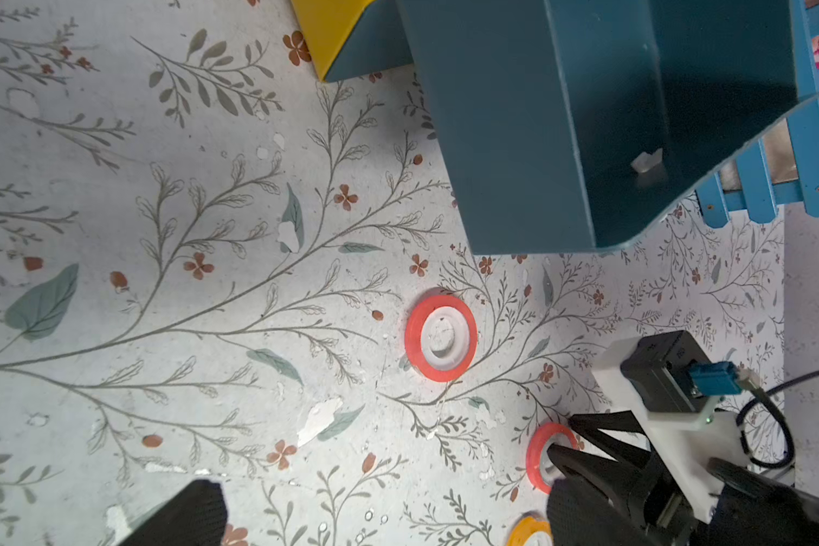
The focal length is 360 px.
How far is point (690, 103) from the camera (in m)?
0.233
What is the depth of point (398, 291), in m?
0.232
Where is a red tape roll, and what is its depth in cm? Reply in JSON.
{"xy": [423, 312], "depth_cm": 23.9}
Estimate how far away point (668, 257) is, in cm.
38.0
